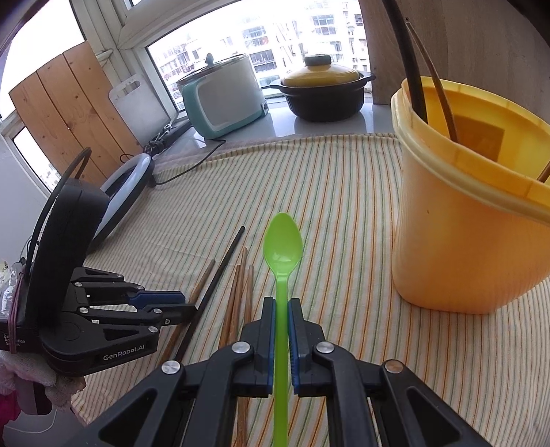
1. Which is farther out, the yellow bucket at pixel 469,239 or the spot at 311,116? Use a full sentence.
Of the yellow bucket at pixel 469,239 and the spot at 311,116, the one farther from the camera is the spot at 311,116.
2. Please estimate how far the spot at 215,363 lies from the yellow bucket at pixel 469,239. [cm] Round it. Use a full sentence.
Going straight from the spot at 215,363 to the yellow bucket at pixel 469,239 covers 11 centimeters.
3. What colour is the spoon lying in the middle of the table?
The spoon is bright green.
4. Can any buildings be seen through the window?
Yes, there are buildings outside.
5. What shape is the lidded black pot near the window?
The pot is round.
